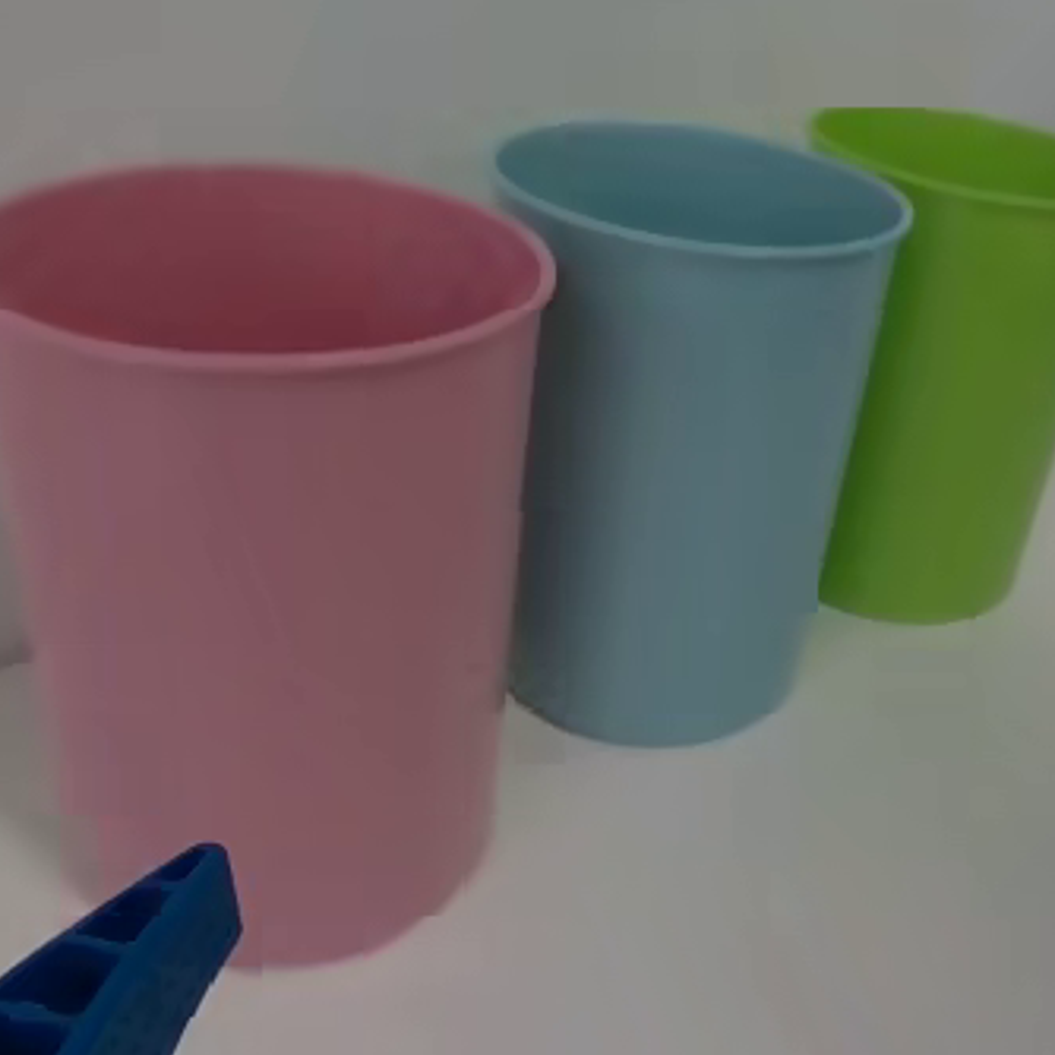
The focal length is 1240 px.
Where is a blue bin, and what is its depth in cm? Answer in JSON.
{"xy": [702, 355], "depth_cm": 43.2}
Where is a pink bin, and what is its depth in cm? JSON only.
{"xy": [260, 506], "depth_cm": 31.3}
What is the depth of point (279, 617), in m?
0.334
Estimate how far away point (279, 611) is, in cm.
33.3
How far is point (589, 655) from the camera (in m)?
0.505
